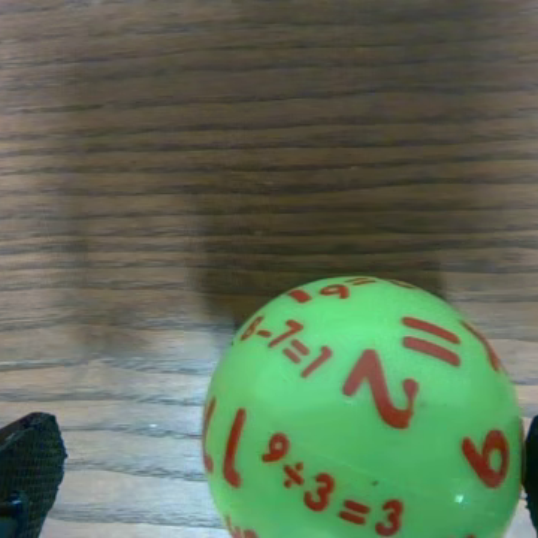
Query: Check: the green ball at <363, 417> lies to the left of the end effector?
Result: No.
